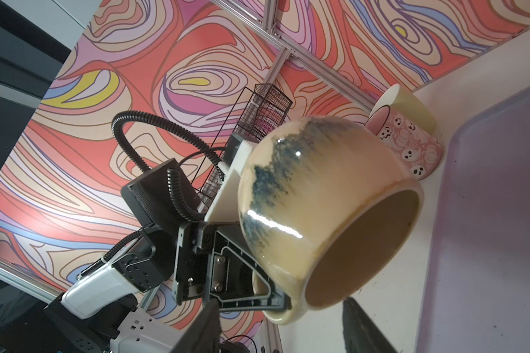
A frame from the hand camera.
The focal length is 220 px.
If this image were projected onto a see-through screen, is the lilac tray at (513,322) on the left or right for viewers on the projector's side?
Right
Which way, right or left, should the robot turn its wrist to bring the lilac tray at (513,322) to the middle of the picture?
Right
